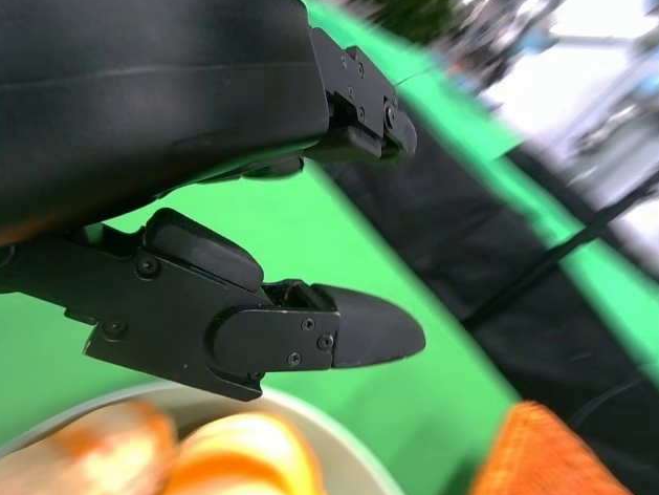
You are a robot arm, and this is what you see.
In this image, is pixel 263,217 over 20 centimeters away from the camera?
yes
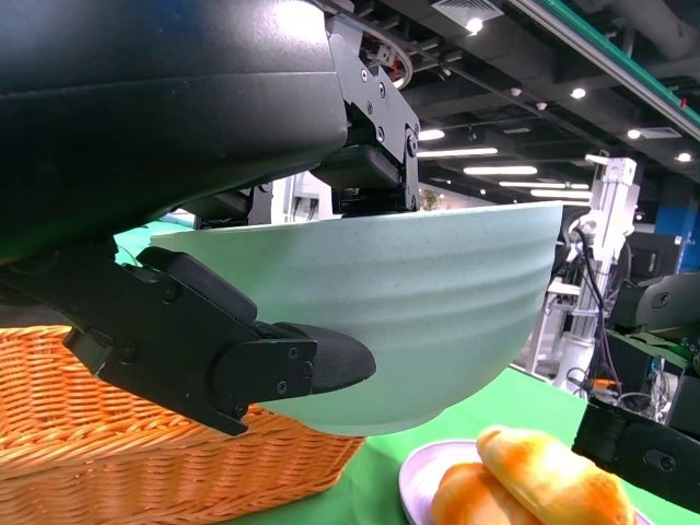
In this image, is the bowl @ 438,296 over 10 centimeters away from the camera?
yes
